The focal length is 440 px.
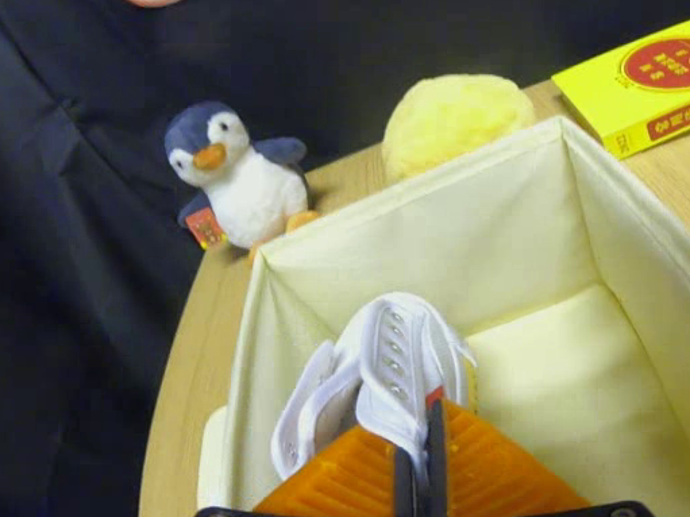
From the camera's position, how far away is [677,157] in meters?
0.34

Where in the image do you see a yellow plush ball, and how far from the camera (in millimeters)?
[455,118], 372 millimeters

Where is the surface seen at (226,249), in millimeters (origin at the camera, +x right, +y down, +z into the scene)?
(-182, -14, 659)

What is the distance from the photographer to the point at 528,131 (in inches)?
7.80

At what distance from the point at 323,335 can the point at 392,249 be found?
8.1 cm

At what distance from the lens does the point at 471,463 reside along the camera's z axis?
0.10 m

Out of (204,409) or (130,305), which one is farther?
(130,305)

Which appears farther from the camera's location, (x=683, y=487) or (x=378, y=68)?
(x=378, y=68)

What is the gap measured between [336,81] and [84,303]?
0.75m

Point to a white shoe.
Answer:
(382, 367)

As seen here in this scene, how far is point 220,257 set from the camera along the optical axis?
25.39 inches

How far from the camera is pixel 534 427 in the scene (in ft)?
0.77

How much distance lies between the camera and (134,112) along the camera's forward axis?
0.77 m

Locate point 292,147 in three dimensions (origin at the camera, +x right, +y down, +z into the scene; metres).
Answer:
(-0.064, -0.145, 0.496)

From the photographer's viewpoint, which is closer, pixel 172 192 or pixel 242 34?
pixel 242 34

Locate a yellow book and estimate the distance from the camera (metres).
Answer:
(674,83), 0.335 metres

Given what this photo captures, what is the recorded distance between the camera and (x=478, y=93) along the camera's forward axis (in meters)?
0.38

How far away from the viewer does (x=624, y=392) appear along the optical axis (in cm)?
21.8

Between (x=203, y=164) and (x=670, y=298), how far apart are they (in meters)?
0.45

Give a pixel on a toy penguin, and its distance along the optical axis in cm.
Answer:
(241, 178), 49.4 cm

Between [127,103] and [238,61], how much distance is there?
0.885ft
